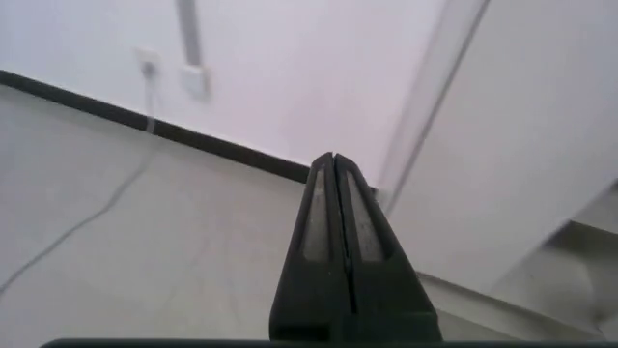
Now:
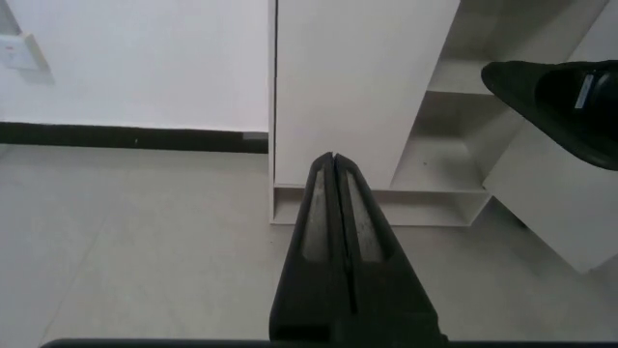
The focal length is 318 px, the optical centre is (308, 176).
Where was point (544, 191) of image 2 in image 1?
out of view
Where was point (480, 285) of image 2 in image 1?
out of view
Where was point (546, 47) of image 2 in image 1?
out of view
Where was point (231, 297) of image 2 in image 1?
out of view
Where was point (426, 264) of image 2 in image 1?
out of view
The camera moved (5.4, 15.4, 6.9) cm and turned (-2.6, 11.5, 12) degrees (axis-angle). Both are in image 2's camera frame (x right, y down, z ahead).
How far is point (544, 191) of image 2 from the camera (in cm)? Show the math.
Same point in image 1: out of view, so can't triangulate
Estimated depth ≈ 47.8 cm
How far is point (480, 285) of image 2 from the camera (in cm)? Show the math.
Same point in image 1: out of view, so can't triangulate
Estimated depth ≈ 59.6 cm
